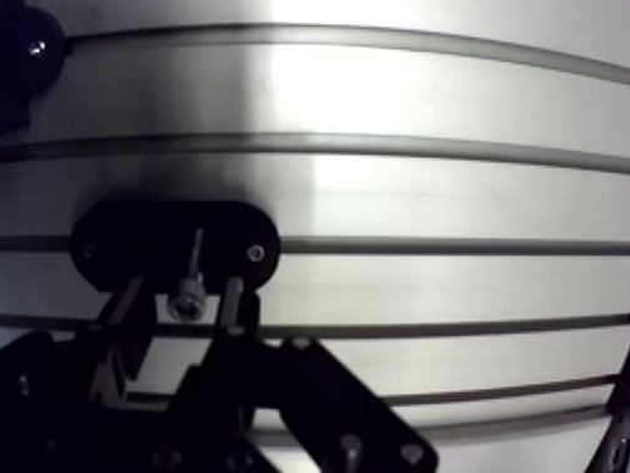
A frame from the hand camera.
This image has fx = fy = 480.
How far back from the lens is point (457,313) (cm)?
25.5
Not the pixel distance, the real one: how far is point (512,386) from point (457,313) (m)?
0.076
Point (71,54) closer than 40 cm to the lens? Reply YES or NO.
YES
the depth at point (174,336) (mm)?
250
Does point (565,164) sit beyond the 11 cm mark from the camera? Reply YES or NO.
YES
